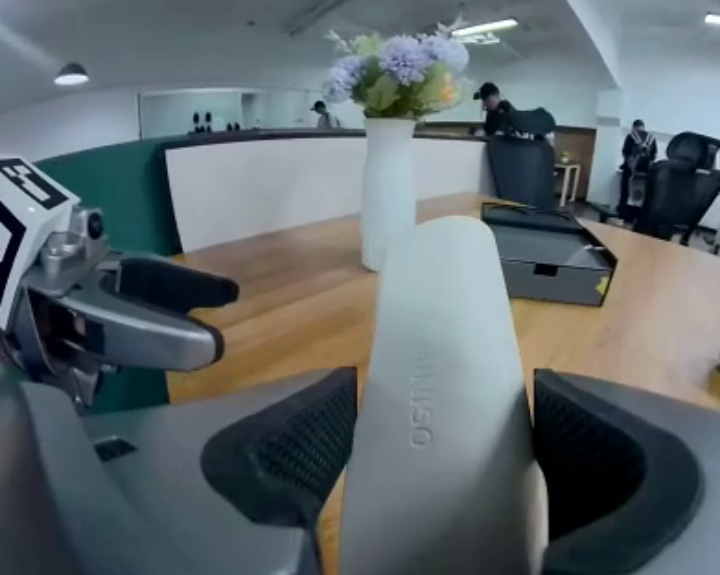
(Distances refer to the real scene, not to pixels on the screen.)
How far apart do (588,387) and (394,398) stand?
0.061 metres

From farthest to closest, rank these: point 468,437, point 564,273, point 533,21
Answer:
point 533,21 → point 564,273 → point 468,437

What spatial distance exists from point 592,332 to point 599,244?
15.5cm

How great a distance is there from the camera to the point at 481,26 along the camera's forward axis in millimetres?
2857

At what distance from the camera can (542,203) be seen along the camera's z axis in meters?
1.098

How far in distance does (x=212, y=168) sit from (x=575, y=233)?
701 mm

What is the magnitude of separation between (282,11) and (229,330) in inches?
249.16

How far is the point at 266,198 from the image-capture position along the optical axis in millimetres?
601

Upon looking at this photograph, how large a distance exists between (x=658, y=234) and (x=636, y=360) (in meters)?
1.286

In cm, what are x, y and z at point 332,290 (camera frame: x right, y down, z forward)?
(-4.0, 0.4, 41.7)

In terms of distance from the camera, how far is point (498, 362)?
8.9 centimetres

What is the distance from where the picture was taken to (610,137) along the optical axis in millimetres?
2789

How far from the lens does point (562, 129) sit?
343.1 centimetres

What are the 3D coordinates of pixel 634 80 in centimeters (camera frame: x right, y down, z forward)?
(393.6, -303.1, 207.0)

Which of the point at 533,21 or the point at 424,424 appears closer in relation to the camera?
the point at 424,424

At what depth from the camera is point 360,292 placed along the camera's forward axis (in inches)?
16.14

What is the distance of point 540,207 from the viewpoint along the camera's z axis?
109.5 cm

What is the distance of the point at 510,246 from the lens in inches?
14.82

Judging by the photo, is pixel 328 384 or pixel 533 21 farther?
pixel 533 21

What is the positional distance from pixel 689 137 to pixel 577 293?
1264mm

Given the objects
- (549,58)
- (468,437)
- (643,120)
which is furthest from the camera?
(549,58)

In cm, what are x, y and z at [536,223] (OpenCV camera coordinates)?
(31.3, -10.8, 42.1)
